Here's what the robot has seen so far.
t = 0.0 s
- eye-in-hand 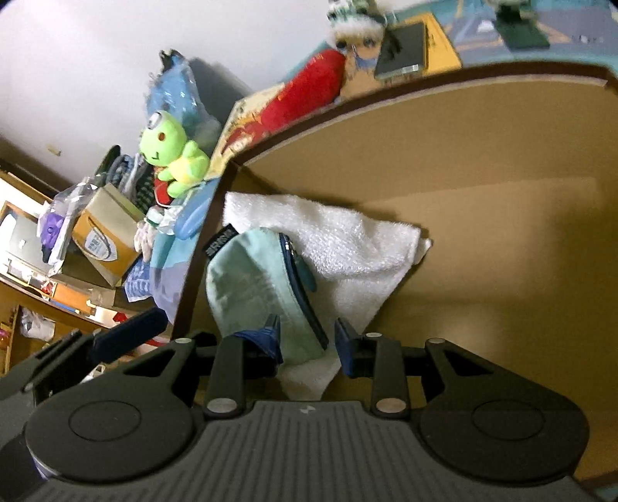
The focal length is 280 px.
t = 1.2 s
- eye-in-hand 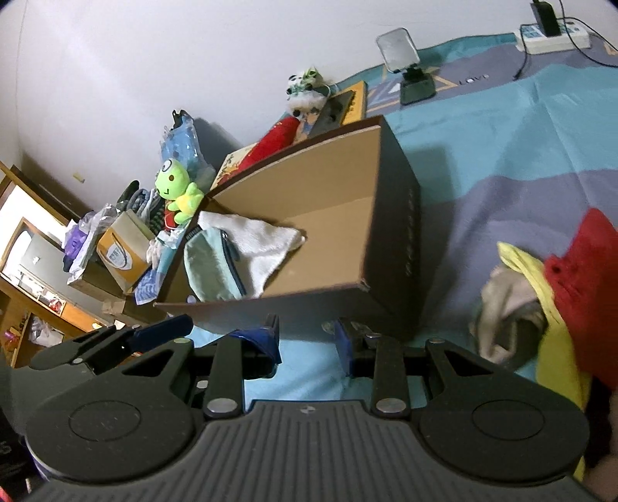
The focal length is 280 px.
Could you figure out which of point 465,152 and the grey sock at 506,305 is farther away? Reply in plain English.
Of point 465,152 and the grey sock at 506,305, the more remote from the camera is point 465,152.
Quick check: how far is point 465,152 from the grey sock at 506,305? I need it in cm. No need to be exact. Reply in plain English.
Taking depth into account, point 465,152 and the grey sock at 506,305 are 23 centimeters apart.
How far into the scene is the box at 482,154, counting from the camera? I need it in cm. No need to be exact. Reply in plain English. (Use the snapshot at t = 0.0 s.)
The distance between the camera and the box at 482,154 comes out to 18 centimeters.
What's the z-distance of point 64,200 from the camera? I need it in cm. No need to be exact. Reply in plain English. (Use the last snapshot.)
Relative to the camera, point 64,200 sits at a depth of 155 centimeters.
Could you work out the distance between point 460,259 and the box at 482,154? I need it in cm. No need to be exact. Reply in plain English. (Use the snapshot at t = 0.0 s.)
Going straight from point 460,259 to the box at 482,154 covers 8 centimeters.
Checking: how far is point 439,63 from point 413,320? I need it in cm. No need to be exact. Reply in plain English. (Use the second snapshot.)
Point 439,63 and point 413,320 sit about 54 centimeters from each other.
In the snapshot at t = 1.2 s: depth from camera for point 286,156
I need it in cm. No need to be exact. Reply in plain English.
From where the picture was taken, point 286,156 is about 37 centimeters away.
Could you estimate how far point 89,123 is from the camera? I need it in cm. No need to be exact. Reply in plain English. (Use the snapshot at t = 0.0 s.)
The distance between the camera and point 89,123 comes out to 76 centimeters.
